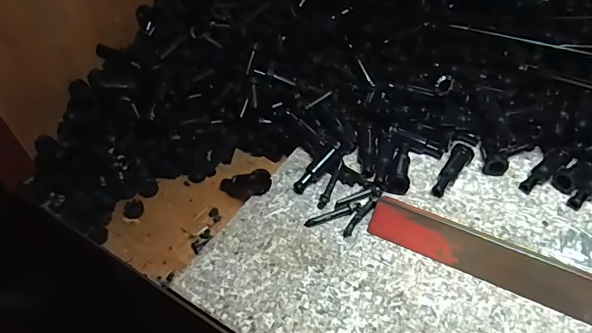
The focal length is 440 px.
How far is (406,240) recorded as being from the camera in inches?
15.99

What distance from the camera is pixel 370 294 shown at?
377 millimetres

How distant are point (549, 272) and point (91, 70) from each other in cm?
54.1

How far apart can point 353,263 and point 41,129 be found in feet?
1.28

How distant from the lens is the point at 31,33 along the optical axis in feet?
1.53

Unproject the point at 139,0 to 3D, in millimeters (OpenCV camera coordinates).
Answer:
(-198, -210, 564)

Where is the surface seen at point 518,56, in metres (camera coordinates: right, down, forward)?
(0.264, -0.130, 0.503)

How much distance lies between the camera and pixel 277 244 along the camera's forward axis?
0.42 m

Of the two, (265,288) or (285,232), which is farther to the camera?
(285,232)

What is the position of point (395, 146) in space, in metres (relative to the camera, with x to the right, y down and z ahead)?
(0.112, -0.023, 0.485)

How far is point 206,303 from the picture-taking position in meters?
0.38

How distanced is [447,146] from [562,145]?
12.1 cm

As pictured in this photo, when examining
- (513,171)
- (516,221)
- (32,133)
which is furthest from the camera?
(32,133)

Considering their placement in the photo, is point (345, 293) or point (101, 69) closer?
point (345, 293)

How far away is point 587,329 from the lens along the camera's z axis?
1.123 ft

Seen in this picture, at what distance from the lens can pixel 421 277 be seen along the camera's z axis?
0.39 m

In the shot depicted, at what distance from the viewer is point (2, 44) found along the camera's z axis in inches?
17.41

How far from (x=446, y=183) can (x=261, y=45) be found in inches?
10.84

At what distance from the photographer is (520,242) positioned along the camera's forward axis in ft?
1.33

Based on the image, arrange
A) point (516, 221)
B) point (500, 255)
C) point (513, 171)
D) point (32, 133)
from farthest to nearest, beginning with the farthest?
point (32, 133), point (513, 171), point (516, 221), point (500, 255)

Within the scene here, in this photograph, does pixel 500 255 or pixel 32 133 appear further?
pixel 32 133

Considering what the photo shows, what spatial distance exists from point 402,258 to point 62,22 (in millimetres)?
441

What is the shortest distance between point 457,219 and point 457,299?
0.09m
